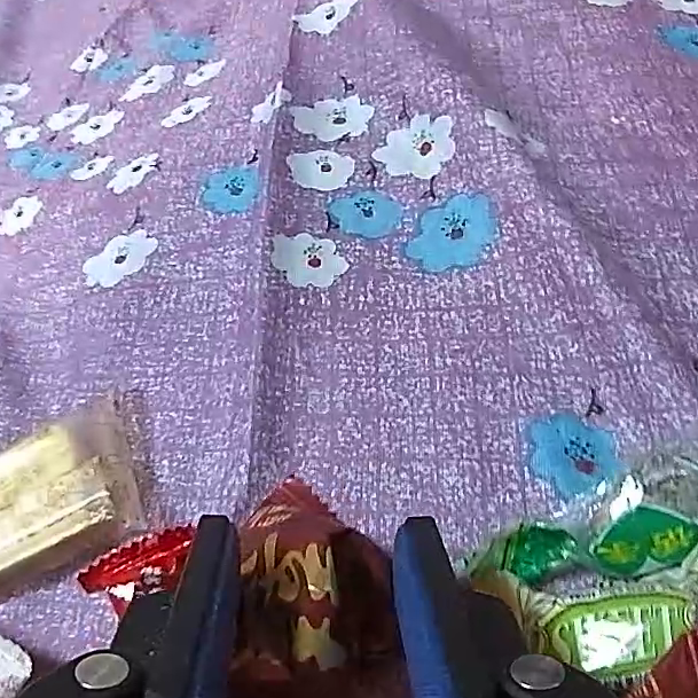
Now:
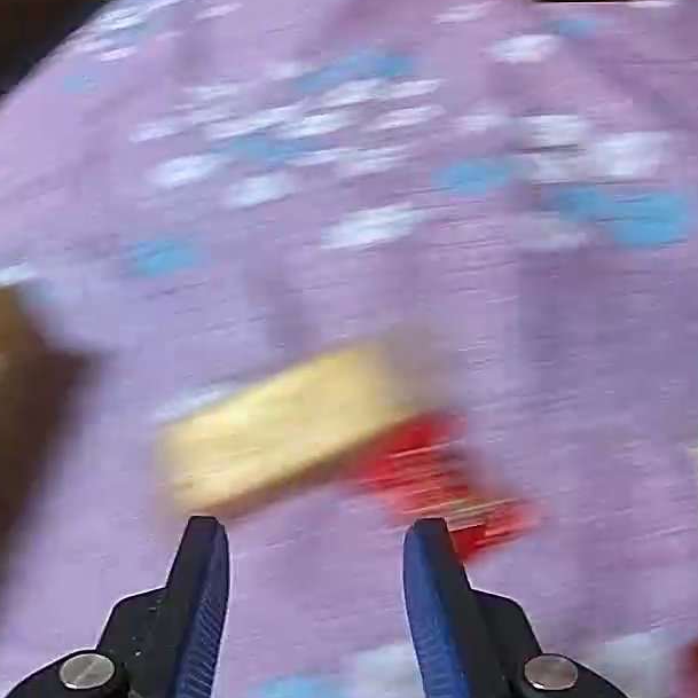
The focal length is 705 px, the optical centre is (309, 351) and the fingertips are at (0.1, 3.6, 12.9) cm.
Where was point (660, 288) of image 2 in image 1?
[446, 333]
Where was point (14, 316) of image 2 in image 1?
out of view
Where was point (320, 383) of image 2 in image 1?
[24, 470]
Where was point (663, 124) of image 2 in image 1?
[487, 100]
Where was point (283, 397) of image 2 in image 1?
out of view
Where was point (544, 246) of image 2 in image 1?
[297, 280]
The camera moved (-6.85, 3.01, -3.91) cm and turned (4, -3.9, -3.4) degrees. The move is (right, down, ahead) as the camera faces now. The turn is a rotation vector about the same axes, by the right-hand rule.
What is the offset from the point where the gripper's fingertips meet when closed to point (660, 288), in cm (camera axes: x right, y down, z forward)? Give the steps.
In image 1: (446, 333)
Lens distortion: too large to triangulate
Depth by eye ≈ 20.6 cm
Right of the camera ≈ 11.3 cm
Down from the camera ≈ -2.0 cm
Offset = (right, down, depth) - fingertips = (11.3, -2.0, 20.6) - (0.1, 3.6, 12.9) = (11.2, -5.6, 7.7) cm
Between the fingers? no
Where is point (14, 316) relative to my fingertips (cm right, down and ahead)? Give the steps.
In image 1: out of view, so can't triangulate
Depth by eye ≈ 26.5 cm
Right of the camera ≈ -11.9 cm
Down from the camera ≈ -1.4 cm
Offset = (right, down, depth) - fingertips = (-11.9, -1.4, 26.5) - (0.1, 3.6, 12.9) = (-12.0, -5.0, 13.6) cm
Between the fingers? no
